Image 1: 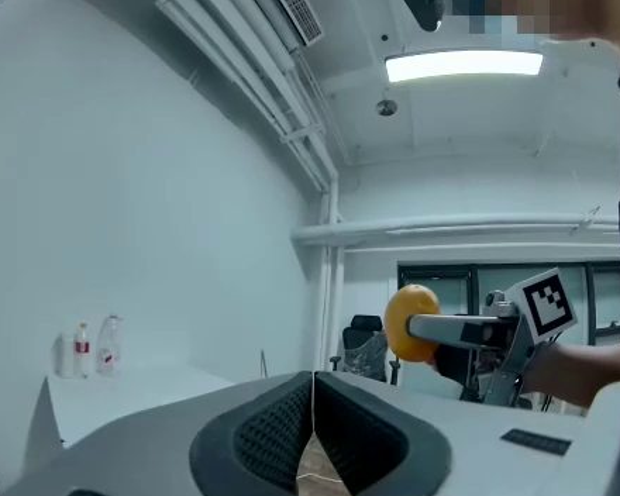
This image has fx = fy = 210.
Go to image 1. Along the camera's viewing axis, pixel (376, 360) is 1.97 m out.
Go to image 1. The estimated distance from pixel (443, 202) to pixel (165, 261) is 2.72 m.
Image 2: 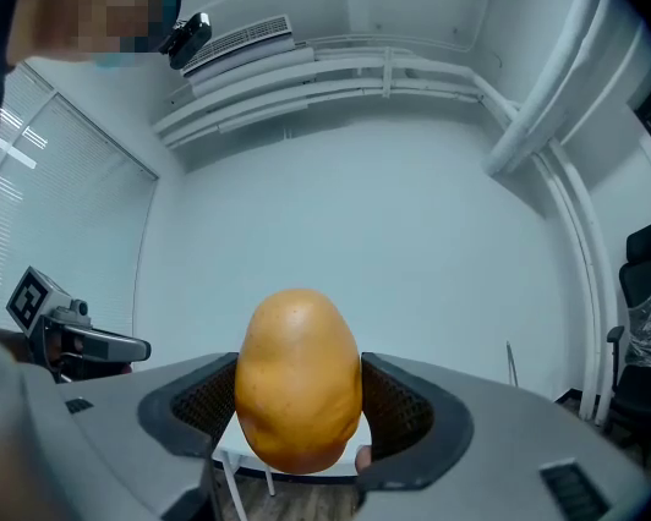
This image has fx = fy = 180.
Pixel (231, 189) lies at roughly 1.40 m from the camera.
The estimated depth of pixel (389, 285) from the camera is 1.09 m.
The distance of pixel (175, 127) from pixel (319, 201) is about 1.57 m.
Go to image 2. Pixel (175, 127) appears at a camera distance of 1.17 m.
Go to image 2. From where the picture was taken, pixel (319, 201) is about 1.28 m away.
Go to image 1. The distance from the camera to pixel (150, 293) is 1.03 m.
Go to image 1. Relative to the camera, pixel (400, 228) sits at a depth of 1.99 m.
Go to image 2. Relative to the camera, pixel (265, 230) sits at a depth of 1.25 m.
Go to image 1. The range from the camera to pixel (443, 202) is 2.23 m.
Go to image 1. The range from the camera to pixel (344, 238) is 2.32 m.
